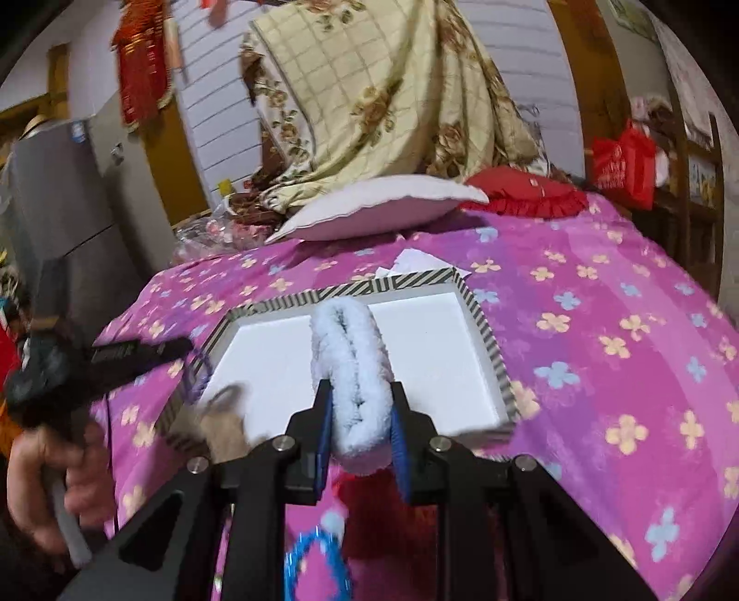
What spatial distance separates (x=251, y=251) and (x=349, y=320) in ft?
2.43

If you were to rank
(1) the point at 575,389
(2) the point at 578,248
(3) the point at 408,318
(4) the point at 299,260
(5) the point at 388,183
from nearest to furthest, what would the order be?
(1) the point at 575,389 → (3) the point at 408,318 → (2) the point at 578,248 → (5) the point at 388,183 → (4) the point at 299,260

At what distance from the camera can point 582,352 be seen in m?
0.22

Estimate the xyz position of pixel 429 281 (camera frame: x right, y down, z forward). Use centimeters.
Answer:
(9.3, -4.5, 34.8)

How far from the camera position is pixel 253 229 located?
2.928ft

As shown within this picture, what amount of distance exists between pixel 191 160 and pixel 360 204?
1.15m

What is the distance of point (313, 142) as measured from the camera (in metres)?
0.90

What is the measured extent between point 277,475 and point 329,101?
3.570ft

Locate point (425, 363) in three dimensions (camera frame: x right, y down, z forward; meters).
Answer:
(0.067, 0.045, 0.267)

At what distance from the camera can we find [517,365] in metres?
0.23

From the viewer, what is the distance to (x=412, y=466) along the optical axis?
6.8 centimetres

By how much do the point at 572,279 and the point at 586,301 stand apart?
0.06m

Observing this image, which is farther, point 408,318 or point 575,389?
point 408,318

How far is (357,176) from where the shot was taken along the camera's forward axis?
836 millimetres

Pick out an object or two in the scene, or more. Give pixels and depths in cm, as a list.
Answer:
- fluffy pale-blue scrunchie (351, 365): 12.1 cm

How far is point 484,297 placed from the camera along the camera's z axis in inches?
13.20

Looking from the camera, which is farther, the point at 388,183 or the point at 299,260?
the point at 299,260

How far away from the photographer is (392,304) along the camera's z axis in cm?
36.0
